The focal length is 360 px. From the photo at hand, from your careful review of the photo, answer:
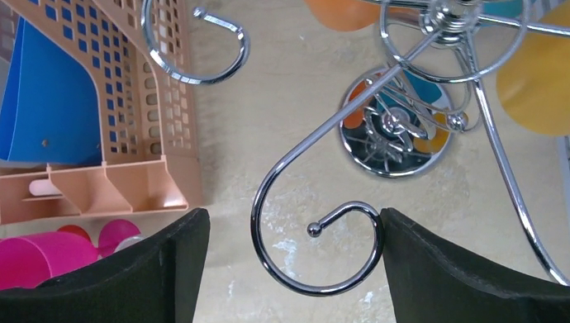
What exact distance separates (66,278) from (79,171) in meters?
0.462

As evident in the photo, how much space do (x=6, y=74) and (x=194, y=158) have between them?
0.248 meters

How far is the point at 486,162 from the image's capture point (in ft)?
1.415

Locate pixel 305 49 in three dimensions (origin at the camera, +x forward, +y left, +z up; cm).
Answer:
(48.4, -2.7, 14.8)

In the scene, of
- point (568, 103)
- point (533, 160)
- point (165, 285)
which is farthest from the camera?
point (533, 160)

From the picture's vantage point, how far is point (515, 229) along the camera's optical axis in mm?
421

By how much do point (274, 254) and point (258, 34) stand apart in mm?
300

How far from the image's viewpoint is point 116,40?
491mm

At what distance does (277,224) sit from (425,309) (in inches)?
15.56

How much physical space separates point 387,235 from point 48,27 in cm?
41.4

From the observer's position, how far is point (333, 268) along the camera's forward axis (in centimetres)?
46.5

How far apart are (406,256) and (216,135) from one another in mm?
422

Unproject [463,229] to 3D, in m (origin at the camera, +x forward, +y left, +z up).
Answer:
(0.433, -0.221, -0.084)

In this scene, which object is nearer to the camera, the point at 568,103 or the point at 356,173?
the point at 568,103

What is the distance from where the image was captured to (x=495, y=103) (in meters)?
0.431

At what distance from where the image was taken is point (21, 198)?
1.629ft

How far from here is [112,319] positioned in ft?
0.235

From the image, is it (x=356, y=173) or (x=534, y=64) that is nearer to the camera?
(x=534, y=64)

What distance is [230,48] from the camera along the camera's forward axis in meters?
0.507

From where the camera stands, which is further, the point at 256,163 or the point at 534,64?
the point at 256,163

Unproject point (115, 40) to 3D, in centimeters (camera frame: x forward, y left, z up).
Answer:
(49.1, 22.6, 16.2)

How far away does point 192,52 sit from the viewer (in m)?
0.519

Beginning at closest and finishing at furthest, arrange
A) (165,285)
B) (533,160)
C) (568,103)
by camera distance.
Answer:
(165,285) < (568,103) < (533,160)
